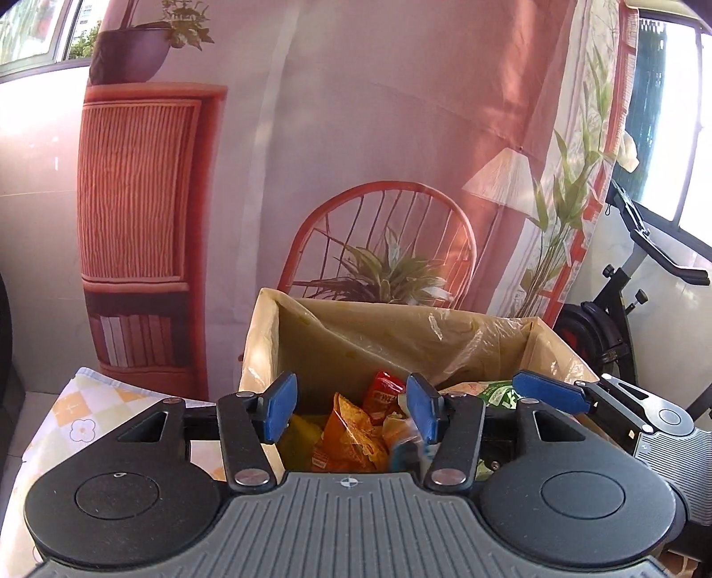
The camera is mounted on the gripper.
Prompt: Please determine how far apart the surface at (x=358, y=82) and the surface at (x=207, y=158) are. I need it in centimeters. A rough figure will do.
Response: around 24 cm

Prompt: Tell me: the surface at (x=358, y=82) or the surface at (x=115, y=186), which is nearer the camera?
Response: the surface at (x=115, y=186)

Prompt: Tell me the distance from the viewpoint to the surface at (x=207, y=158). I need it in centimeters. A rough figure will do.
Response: around 38 cm

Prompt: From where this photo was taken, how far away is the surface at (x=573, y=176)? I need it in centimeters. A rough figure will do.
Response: around 67 cm

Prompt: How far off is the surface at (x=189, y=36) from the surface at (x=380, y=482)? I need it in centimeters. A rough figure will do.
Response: around 48 cm

